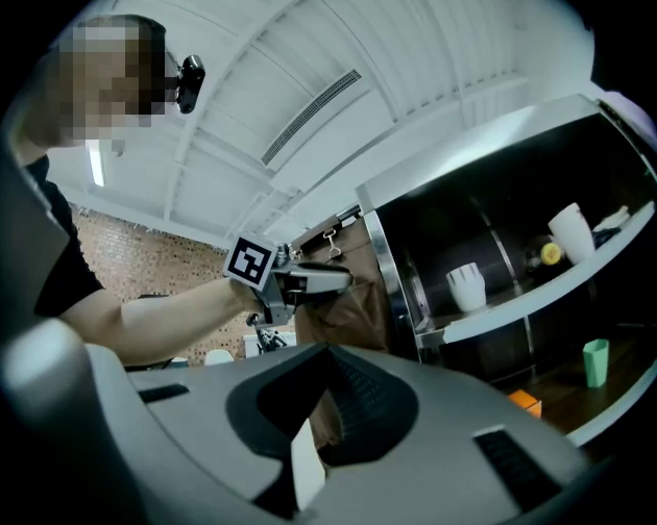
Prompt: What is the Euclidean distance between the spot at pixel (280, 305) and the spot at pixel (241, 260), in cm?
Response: Around 8.9 cm.

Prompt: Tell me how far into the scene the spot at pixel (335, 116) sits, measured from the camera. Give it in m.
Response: Its depth is about 1.251 m.

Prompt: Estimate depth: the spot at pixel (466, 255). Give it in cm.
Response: Close to 36.1 cm.

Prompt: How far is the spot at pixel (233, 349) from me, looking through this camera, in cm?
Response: About 214.4 cm.

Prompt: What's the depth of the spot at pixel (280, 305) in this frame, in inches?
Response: It's 9.2 in away.

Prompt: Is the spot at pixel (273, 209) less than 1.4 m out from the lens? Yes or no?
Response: no

